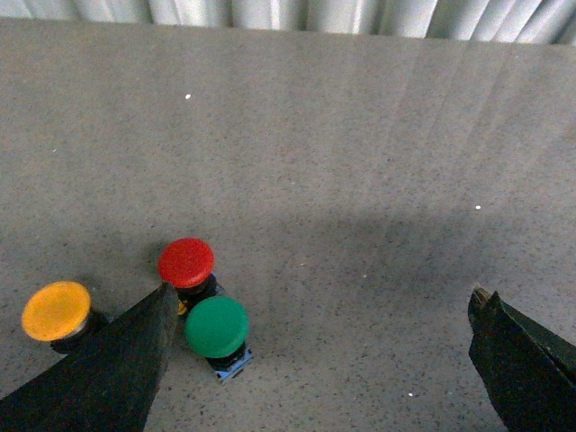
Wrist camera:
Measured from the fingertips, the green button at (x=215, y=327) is 5.1 in away.
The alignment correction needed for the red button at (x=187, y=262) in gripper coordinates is 3.0 in left and 3.0 in down.
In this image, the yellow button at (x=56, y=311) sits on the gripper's left.
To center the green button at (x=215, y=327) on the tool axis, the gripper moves 2.0 in left and 3.6 in down.
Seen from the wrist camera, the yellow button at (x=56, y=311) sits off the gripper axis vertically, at 3.2 in down.
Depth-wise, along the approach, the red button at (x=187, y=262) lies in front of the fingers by 4.6 in.
